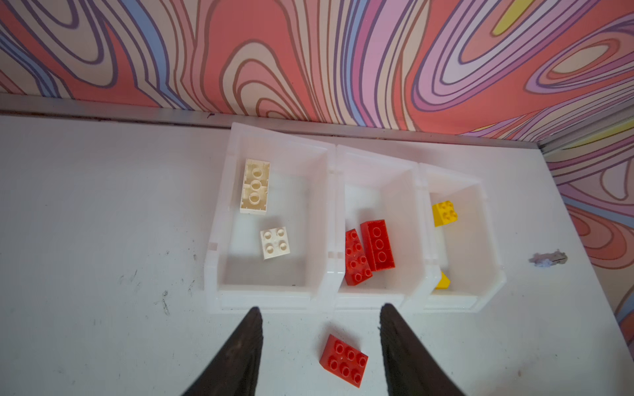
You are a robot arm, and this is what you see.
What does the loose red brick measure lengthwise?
Estimated 2.0 in.

